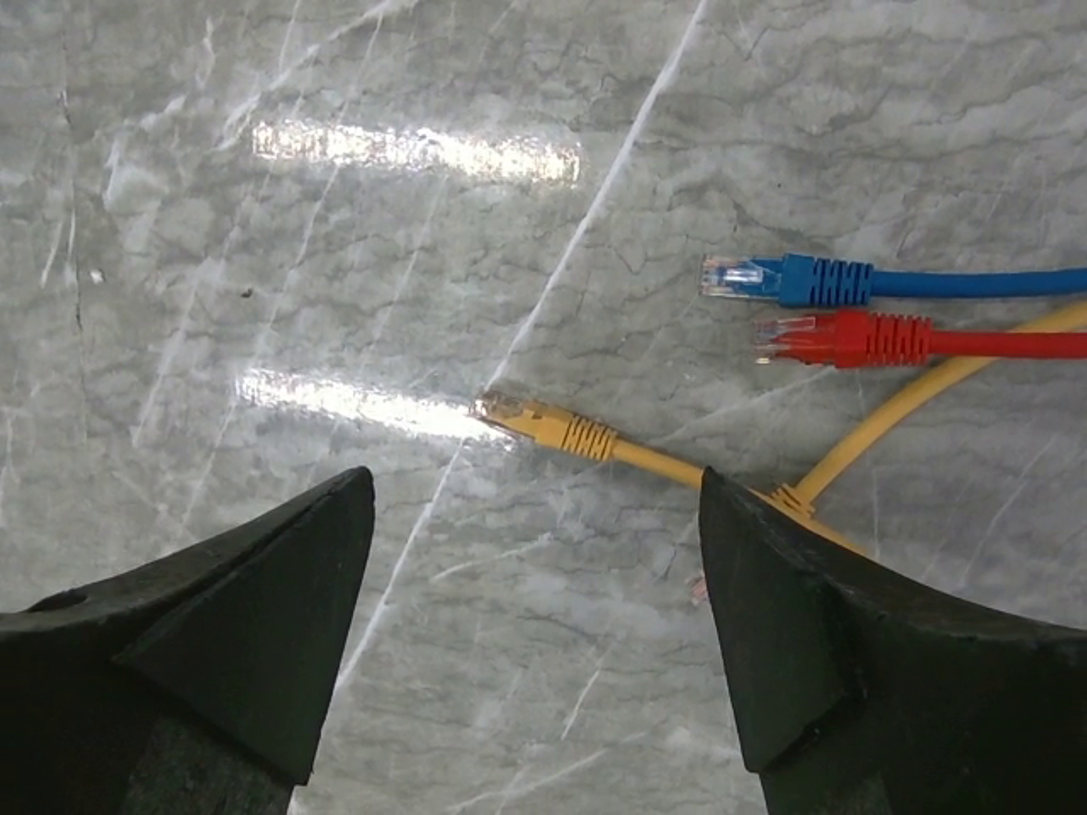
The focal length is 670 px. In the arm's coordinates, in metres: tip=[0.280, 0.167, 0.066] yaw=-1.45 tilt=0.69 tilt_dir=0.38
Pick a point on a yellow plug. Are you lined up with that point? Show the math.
Yellow plug: pixel (556, 428)
Going straight down, the gripper lands at: (573, 435)
Gap right in the picture ≈ -0.005 m
Gap up in the picture ≈ 0.003 m
Picture right, in the arm's axes = (cos(yaw), sin(yaw)) = (cos(-1.45), sin(-1.45)) = (0.121, -0.993)
Picture up, in the arm's axes = (-sin(yaw), cos(yaw)) = (0.993, 0.121)
Move = gap right × picture right + gap up × picture up = -0.005 × (0.121, -0.993) + 0.003 × (0.993, 0.121) = (0.002, 0.005) m
New position = tip + move = (0.280, 0.167) + (0.002, 0.005) = (0.282, 0.172) m
Distance to move = √(0.002² + 0.005²) = 0.005 m
Lined up (within 0.02 m)? 0.005 < 0.02, so yes
